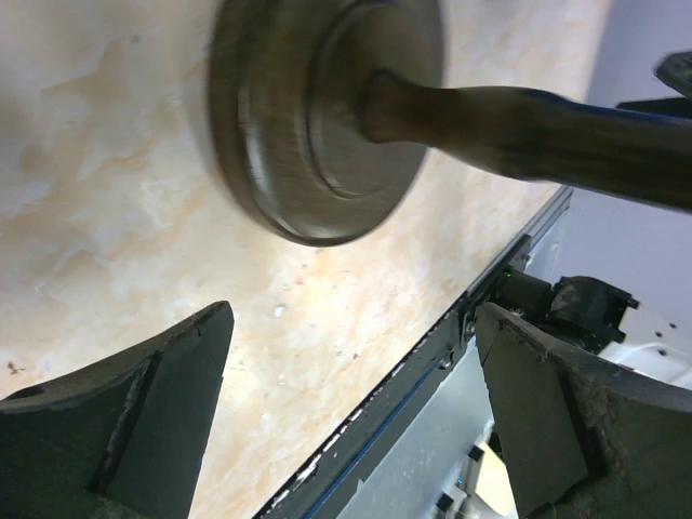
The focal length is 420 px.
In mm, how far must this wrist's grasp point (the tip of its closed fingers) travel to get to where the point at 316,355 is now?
156

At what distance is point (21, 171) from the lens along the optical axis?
12.7 centimetres

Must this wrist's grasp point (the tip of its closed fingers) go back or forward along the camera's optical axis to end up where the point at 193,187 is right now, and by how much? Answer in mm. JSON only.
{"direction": "forward", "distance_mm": 25}

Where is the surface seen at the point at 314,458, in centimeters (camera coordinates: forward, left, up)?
(35.2, 3.1, -16.7)

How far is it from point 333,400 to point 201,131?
242 millimetres

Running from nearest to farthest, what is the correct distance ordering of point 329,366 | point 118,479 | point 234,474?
1. point 118,479
2. point 234,474
3. point 329,366

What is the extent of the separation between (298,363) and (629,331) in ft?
1.287

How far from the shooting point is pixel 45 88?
124 mm

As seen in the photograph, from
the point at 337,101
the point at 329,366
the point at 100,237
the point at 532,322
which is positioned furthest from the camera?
the point at 532,322

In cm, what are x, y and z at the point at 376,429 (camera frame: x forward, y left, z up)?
(43.4, -2.6, -17.5)

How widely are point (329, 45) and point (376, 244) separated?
6.14 inches

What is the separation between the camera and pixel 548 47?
0.423m

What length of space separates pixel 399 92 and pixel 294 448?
0.262 metres

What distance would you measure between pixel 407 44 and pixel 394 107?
4.2 cm

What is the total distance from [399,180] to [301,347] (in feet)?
0.408

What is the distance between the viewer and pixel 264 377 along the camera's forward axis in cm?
25.9

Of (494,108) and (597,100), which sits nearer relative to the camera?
(494,108)

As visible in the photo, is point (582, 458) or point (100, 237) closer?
point (582, 458)

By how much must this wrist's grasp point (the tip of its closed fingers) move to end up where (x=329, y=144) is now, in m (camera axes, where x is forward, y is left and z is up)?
(0.038, 0.011, 0.070)

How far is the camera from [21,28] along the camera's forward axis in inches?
4.55

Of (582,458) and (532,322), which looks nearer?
(582,458)

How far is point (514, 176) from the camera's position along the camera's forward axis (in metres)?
0.169

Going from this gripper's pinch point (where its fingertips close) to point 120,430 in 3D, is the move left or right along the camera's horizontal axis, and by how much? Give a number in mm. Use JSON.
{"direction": "left", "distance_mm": 45}

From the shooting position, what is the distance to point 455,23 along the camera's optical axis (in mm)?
278

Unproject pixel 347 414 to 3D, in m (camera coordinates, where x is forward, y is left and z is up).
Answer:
(0.370, 0.003, -0.135)

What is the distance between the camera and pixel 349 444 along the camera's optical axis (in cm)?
39.4

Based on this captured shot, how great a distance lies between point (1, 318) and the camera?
0.450 ft
